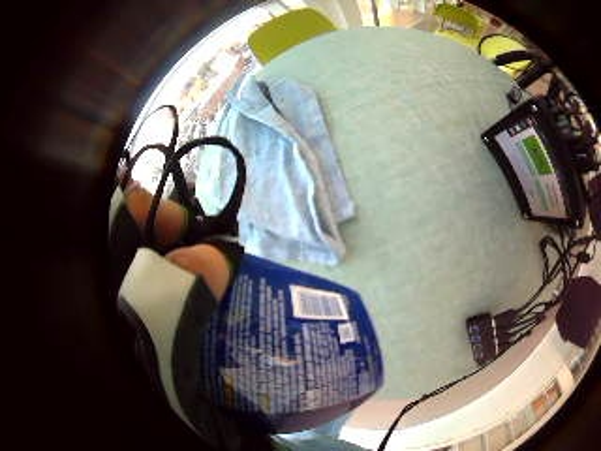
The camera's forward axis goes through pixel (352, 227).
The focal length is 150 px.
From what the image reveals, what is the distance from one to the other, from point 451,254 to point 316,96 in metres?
0.274

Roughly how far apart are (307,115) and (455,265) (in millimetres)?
271

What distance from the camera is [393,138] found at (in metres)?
0.153

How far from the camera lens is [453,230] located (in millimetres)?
150

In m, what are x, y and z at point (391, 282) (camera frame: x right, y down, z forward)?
(0.048, 0.067, 0.176)

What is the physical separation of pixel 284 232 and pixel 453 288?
0.220 m

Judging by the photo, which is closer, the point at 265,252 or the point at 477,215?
the point at 477,215

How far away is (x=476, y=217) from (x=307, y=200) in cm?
19.5

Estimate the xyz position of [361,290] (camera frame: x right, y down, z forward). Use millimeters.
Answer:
(12, 80, 186)

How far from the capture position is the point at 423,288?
167mm

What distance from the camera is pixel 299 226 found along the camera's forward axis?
163 mm

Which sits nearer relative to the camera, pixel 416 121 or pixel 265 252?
pixel 416 121

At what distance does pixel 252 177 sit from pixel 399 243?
0.213 meters

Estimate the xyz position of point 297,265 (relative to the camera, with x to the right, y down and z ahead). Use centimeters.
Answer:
(-7.7, 5.4, 20.4)

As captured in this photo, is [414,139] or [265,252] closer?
[414,139]

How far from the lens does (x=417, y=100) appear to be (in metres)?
0.141

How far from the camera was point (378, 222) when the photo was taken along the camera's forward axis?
0.559 ft

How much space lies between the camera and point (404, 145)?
0.497 ft

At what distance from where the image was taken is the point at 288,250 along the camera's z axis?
0.643 ft

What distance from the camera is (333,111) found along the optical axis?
0.165m

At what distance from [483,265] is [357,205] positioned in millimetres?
178
